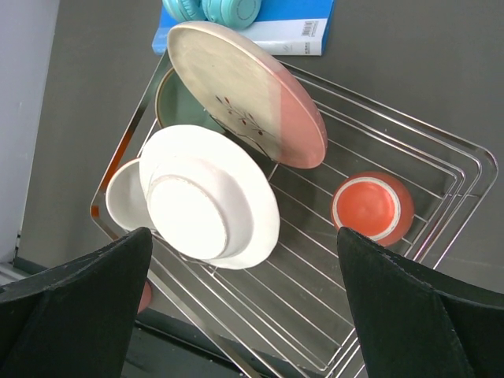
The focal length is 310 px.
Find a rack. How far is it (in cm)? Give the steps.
Position in the image: (284, 307)
Endpoints: (224, 352), (396, 110)
Span in the image = sqrt((396 - 224)**2 + (352 - 110)**2) = 297 px
Real span ~ 41.9 cm
Distance = focal length * real span / span in the image = 310 * 41.9 / 297 = 43.7 cm
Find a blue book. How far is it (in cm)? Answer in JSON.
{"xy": [289, 27], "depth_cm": 44.8}
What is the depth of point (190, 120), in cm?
42.8
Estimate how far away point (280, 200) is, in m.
0.442
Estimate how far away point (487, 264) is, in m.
0.333
